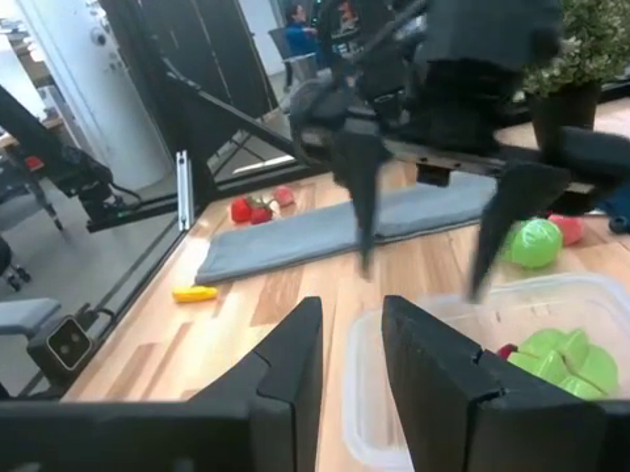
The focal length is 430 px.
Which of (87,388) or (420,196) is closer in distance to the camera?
(87,388)

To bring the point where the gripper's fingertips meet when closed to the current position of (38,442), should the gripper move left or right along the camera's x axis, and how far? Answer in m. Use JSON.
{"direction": "left", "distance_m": 0.033}

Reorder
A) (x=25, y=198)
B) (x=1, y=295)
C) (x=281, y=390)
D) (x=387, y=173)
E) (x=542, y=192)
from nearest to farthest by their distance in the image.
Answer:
1. (x=281, y=390)
2. (x=542, y=192)
3. (x=387, y=173)
4. (x=1, y=295)
5. (x=25, y=198)

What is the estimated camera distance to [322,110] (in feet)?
0.801

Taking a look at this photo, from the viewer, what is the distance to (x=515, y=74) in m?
0.196

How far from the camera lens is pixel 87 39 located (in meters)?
3.839

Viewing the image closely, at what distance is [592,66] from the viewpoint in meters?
0.450

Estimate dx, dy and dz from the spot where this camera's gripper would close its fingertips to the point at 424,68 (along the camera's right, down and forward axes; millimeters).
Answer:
(46, -104, 107)

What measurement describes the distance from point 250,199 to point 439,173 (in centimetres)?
44.4

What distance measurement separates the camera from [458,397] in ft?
0.206

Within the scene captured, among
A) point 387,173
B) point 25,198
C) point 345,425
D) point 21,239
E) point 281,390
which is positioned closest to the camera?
point 281,390

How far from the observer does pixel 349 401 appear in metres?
0.278

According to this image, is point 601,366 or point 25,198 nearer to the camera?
point 601,366

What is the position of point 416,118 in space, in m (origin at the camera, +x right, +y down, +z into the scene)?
(0.058, -0.067, 0.241)

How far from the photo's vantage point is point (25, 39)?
3.654m

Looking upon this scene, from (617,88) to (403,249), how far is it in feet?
1.604

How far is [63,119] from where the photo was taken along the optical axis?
384.6 centimetres

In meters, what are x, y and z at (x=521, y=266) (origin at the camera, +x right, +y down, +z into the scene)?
(0.184, 0.028, 0.379)

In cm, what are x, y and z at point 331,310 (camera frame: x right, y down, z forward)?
(1.6, 7.1, 41.0)

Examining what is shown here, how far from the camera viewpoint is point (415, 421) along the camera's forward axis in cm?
8.2

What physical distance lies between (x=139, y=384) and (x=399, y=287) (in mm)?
263

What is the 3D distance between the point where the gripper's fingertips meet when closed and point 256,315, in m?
0.344

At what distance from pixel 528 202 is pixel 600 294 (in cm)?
9.8

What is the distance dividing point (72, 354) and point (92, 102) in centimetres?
412.8

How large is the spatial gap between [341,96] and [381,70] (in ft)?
0.099

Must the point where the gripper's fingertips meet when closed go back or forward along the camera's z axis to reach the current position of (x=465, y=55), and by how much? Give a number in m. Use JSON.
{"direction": "forward", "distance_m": 0.081}

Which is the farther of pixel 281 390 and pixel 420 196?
pixel 420 196
